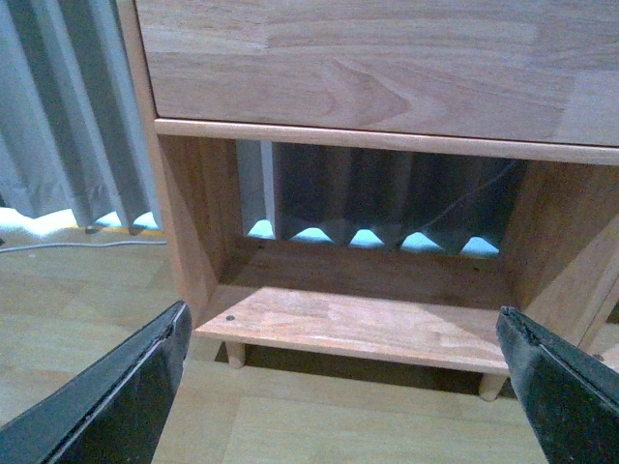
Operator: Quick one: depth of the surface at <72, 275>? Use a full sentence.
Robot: The distance between the lens and the surface at <72, 275> is 36.7 inches.
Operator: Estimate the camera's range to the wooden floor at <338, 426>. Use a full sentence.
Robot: The photo places the wooden floor at <338, 426> at a depth of 25.4 inches.
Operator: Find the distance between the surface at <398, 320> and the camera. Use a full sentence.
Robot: The estimated depth of the surface at <398, 320> from the camera is 25.1 inches.
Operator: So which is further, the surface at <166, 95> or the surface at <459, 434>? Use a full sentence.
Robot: In terms of distance to the camera, between the surface at <166, 95> and the surface at <459, 434> the larger belongs to the surface at <459, 434>.
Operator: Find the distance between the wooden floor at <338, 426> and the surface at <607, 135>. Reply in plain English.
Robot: Straight-line distance, the wooden floor at <338, 426> to the surface at <607, 135>: 21.8 inches.
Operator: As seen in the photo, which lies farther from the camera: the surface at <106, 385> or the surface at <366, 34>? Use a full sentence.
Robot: In this photo, of the surface at <106, 385> and the surface at <366, 34>, the more distant one is the surface at <366, 34>.
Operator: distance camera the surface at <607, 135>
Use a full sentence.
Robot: Along the camera's viewing axis, the surface at <607, 135> is 13.9 inches out.
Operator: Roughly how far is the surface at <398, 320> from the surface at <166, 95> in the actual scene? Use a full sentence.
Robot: Measured in 3D, the distance from the surface at <398, 320> to the surface at <166, 95> is 18.8 inches.
